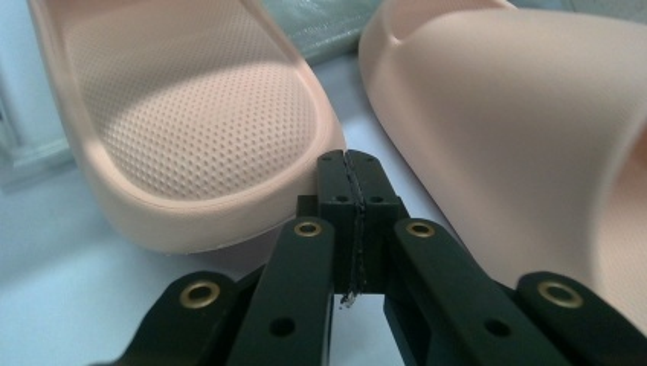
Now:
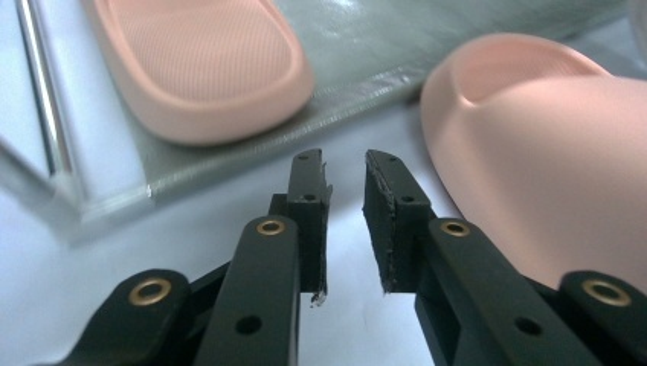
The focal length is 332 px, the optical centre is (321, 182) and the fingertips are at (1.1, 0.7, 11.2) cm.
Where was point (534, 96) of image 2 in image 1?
[451, 27]
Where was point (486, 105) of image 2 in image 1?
[410, 40]
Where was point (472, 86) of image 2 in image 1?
[402, 27]
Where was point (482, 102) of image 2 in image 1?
[408, 38]
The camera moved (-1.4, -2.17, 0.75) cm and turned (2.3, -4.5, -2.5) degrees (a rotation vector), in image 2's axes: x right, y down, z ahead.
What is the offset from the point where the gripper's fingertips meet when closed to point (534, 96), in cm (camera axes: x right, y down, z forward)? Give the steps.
Match in image 1: (451, 27)
Lens distortion: small
With the camera's turn undone = (451, 27) rotated by (-2.3, 4.5, 2.5) degrees = (486, 44)
Parallax in y = 44 - 96 = -52 px
Pixels from centre = 44 - 182 = -138 px
Depth = (focal length * move down - pixels from centre * move ahead) / parallax = (332 * (-2.17) - (-138) * 0.75) / (-52) = (-720.44 - (-103.5)) / (-52) = -616.94 / (-52) = 11.9 cm
Right of the camera = (x - centre x) * depth / focal length = (534 - 321) * 11.9 / 332 = 7.6 cm
Down from the camera = (y - centre y) * depth / focal length = (96 - 182) * 11.9 / 332 = -3.1 cm
Offset = (right, down, depth) - fingertips = (7.6, -3.1, 11.9) - (1.1, 0.7, 11.2) = (6.5, -3.8, 0.7) cm
Is that point where the fingertips would close? no
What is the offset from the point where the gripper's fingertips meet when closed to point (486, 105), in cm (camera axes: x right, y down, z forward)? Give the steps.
Match in image 1: (410, 40)
Lens distortion: small
With the camera's turn undone = (410, 40) rotated by (-2.3, 4.5, 2.5) degrees = (443, 57)
Parallax in y = 57 - 105 = -48 px
Pixels from centre = 57 - 182 = -125 px
Depth = (focal length * move down - pixels from centre * move ahead) / parallax = (332 * (-2.17) - (-125) * 0.75) / (-48) = (-720.44 - (-93.75)) / (-48) = -626.69 / (-48) = 13.1 cm
Right of the camera = (x - centre x) * depth / focal length = (486 - 321) * 13.1 / 332 = 6.5 cm
Down from the camera = (y - centre y) * depth / focal length = (105 - 182) * 13.1 / 332 = -3.0 cm
Offset = (right, down, depth) - fingertips = (6.5, -3.0, 13.1) - (1.1, 0.7, 11.2) = (5.4, -3.7, 1.9) cm
Is that point where the fingertips would close? no
